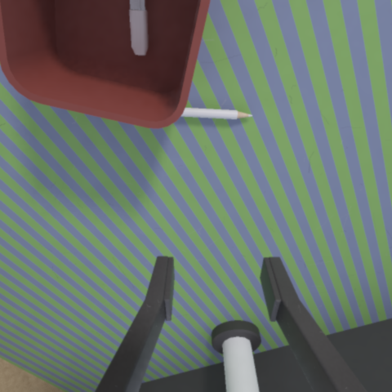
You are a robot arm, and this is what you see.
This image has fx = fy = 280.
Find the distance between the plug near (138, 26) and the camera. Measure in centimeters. about 22.8 centimeters
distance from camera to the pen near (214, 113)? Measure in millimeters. about 278 millimeters
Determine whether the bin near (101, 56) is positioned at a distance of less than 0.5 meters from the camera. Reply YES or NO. YES
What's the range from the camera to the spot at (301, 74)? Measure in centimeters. about 26.7 centimeters
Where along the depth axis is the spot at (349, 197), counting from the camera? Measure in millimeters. about 349 millimeters
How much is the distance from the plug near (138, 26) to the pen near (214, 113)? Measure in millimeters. about 100 millimeters
